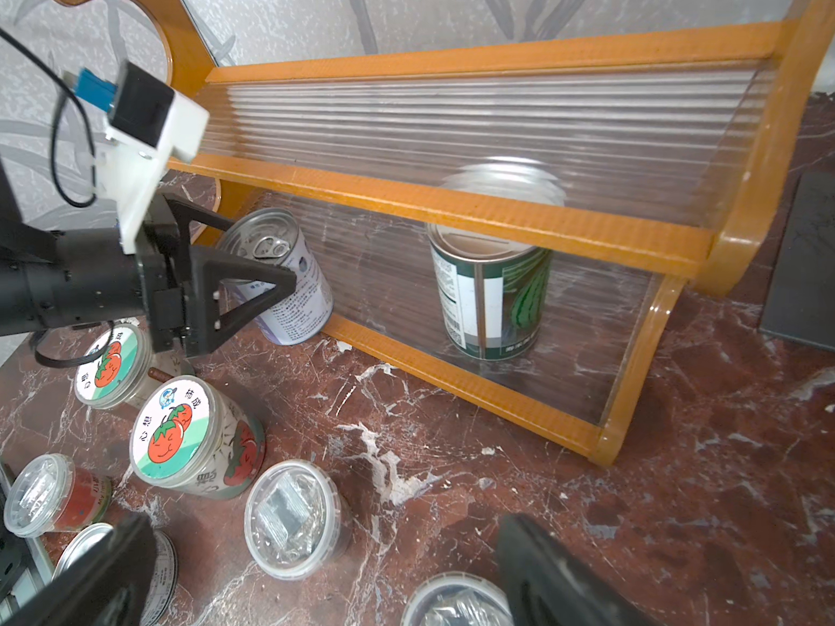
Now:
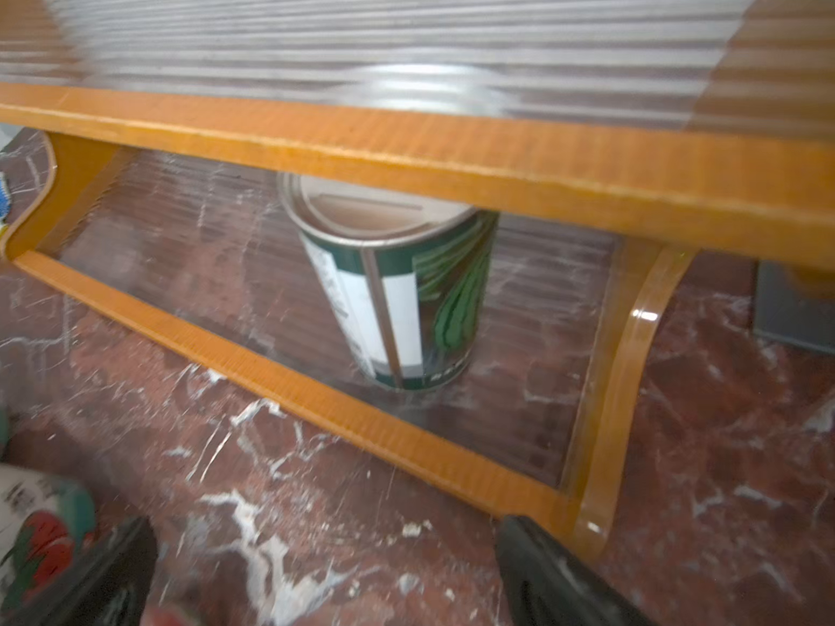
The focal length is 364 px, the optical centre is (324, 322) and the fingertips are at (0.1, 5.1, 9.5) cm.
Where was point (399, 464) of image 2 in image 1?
[481, 404]
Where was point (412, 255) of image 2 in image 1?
[502, 267]
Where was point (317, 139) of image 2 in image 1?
[458, 211]
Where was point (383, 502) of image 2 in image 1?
[467, 433]
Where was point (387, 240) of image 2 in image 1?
[489, 259]
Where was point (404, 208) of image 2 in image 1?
[498, 242]
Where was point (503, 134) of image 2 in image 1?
[551, 214]
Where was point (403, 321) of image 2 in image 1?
[492, 306]
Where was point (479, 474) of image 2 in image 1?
[537, 412]
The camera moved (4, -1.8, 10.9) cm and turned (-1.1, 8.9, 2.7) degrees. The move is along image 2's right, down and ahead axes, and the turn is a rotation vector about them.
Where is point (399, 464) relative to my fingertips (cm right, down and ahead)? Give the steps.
In image 1: (481, 404)
Lens distortion: small
Without the rotation = (481, 404) rotated by (1.1, -8.9, -2.7) degrees = (420, 387)
Disparity in y = 387 - 464 = -77 px
Pixels from centre = 387 - 322 = 65 px
Depth = (focal length * move down - pixels from centre * move ahead) / disparity = (364 * (-1.8) - 65 * 10.9) / (-77) = (-655.2 - 708.5) / (-77) = -1363.7 / (-77) = 17.7 cm
Right of the camera ≈ 3.7 cm
Down from the camera ≈ 6.4 cm
Offset = (right, down, depth) - fingertips = (3.7, 6.4, 17.7) - (0.1, 5.1, 9.5) = (3.6, 1.3, 8.2) cm
Between the fingers? no
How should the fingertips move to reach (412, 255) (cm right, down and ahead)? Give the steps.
In image 1: (502, 267)
Lens distortion: small, but non-square pixels can throw off triangulation
Estimated depth ≈ 10.7 cm
Right of the camera ≈ 2.6 cm
Down from the camera ≈ -1.8 cm
Offset = (right, down, depth) - fingertips = (2.6, -1.8, 10.7) - (0.1, 5.1, 9.5) = (2.5, -6.9, 1.2) cm
Between the fingers? no
